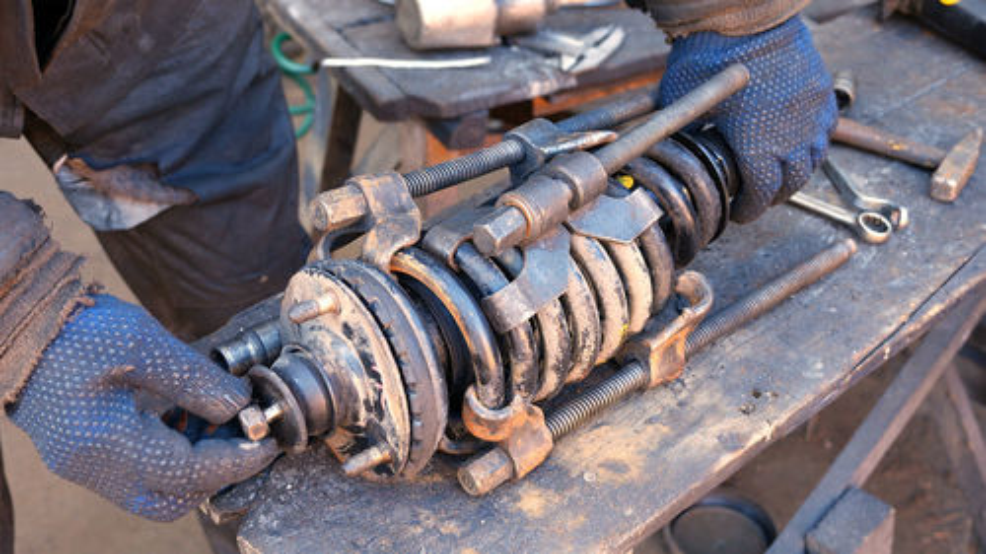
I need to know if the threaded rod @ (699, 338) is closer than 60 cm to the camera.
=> No
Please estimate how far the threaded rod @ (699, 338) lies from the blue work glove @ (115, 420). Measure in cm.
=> Around 41.2 cm
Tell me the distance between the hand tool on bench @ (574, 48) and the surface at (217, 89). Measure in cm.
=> Around 41.9 cm
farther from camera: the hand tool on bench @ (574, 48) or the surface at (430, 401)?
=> The hand tool on bench @ (574, 48)
